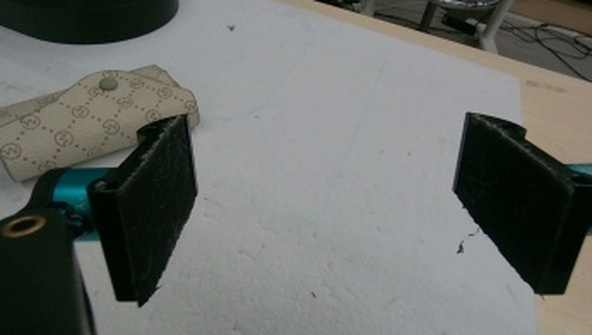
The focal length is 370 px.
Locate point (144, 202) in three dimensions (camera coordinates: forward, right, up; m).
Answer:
(0.080, -0.032, -0.008)

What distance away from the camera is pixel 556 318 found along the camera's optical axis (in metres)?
0.194

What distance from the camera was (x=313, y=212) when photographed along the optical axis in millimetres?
220

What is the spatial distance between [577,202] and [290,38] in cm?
32.2

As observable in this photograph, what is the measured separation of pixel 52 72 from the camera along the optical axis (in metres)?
0.274

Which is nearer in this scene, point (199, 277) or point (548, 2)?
point (199, 277)

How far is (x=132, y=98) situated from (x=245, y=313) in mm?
142

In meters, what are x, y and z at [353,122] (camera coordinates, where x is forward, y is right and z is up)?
(0.283, 0.044, 0.035)

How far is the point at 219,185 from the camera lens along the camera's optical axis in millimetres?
225

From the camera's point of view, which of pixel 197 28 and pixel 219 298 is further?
pixel 197 28

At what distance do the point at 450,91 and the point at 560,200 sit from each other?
0.282 meters

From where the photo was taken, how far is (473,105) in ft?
1.052

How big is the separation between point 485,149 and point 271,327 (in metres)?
0.124

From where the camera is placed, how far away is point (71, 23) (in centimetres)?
28.9

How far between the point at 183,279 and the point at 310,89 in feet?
0.601

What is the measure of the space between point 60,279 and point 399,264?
0.588 ft

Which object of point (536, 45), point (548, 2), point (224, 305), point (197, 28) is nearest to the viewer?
point (224, 305)

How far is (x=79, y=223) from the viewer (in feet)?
0.257

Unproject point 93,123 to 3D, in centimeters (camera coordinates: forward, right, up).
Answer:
(20.7, -11.4, 2.5)

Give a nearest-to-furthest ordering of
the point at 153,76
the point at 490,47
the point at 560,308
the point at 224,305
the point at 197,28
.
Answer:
the point at 224,305 < the point at 560,308 < the point at 153,76 < the point at 197,28 < the point at 490,47

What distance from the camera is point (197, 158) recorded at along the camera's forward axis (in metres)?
0.237

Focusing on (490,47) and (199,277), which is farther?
(490,47)

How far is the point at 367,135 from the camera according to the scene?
0.901 feet
